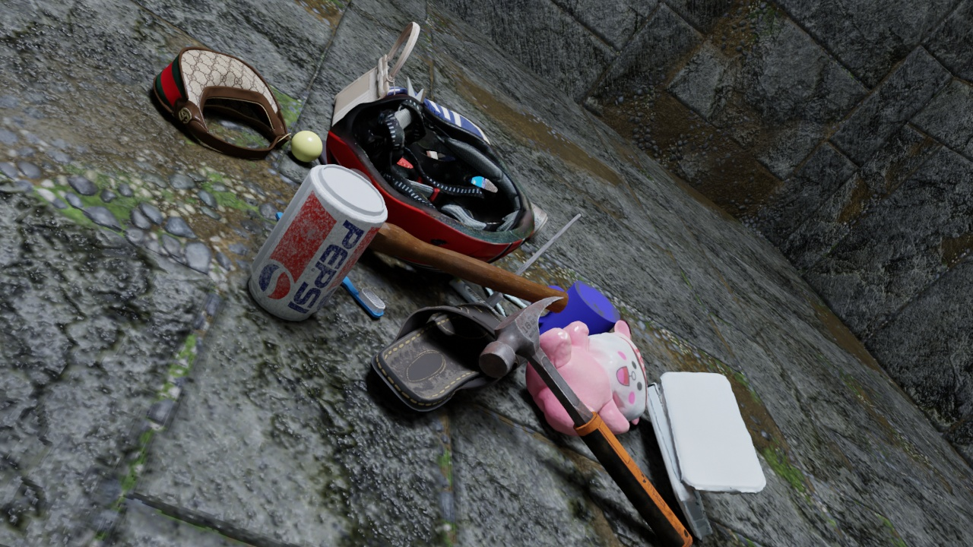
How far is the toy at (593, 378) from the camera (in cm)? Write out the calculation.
Edges: (525, 379), (646, 379)
Real size across the view ≈ 14.8 cm
Apparent size = 646 − 525 = 121 px
Focal length ≈ 700 px
Depth = focal length × real size / apparent size = 700 × 14.8 / 121 = 85.6 cm
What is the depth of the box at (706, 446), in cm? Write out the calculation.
Edges: (654, 382), (707, 535)
Real size across the view ≈ 19.7 cm
Apparent size = √((707 − 654)² + (535 − 382)²) = 162 px
Depth = focal length × real size / apparent size = 700 × 19.7 / 162 = 85.1 cm
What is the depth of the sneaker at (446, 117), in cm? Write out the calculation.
Edges: (388, 91), (489, 140)
Real size across the view ≈ 19.2 cm
Apparent size = √((489 − 388)² + (140 − 91)²) = 112 px
Depth = focal length × real size / apparent size = 700 × 19.2 / 112 = 120.0 cm
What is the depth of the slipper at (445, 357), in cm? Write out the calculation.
Edges: (381, 379), (496, 379)
Real size across the view ≈ 12.1 cm
Apparent size = 496 − 381 = 115 px
Depth = focal length × real size / apparent size = 700 × 12.1 / 115 = 73.7 cm
